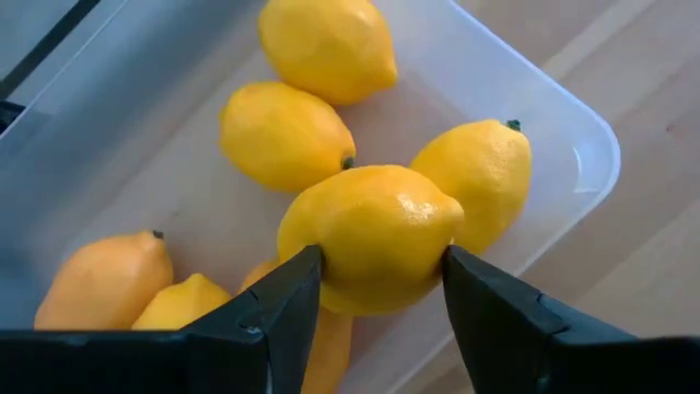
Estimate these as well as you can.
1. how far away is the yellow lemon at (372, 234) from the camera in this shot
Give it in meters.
Approx. 0.103 m.
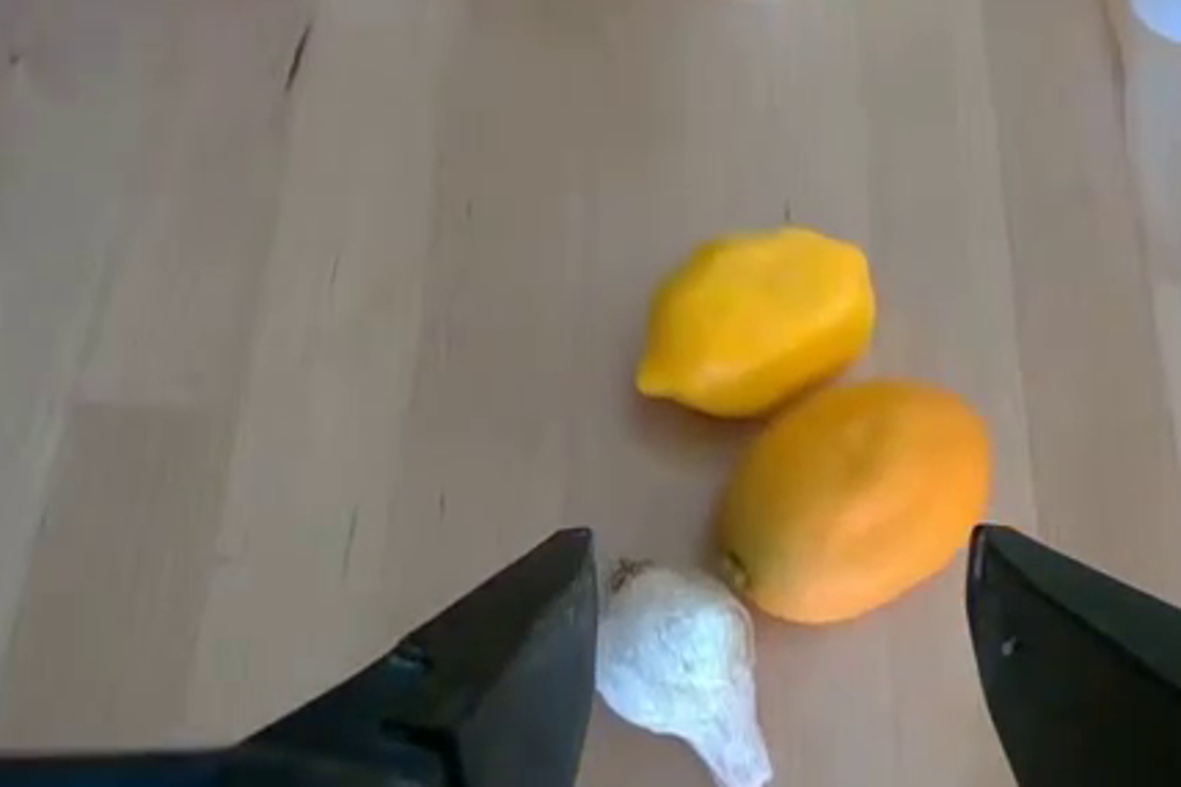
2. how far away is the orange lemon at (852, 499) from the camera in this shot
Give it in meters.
Approx. 0.209 m.
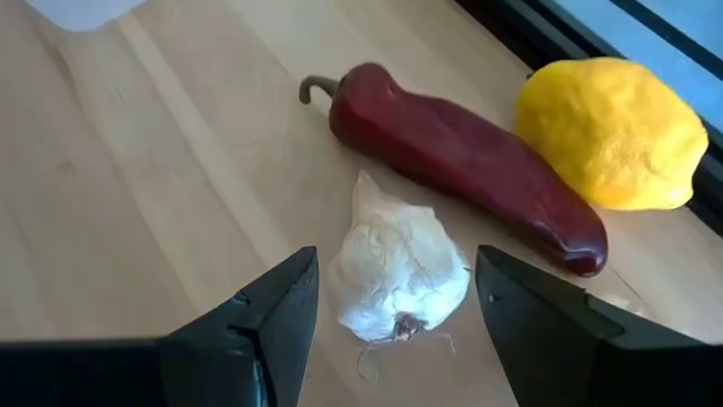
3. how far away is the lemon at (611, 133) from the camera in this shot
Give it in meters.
Approx. 0.124 m.
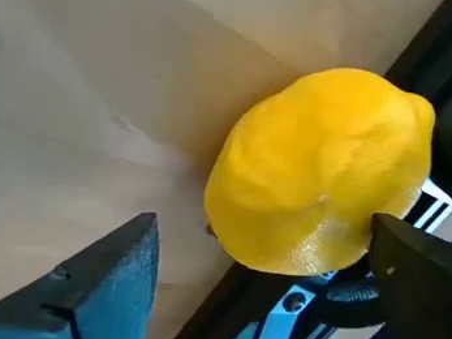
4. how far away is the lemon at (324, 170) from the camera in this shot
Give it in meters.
Approx. 0.100 m.
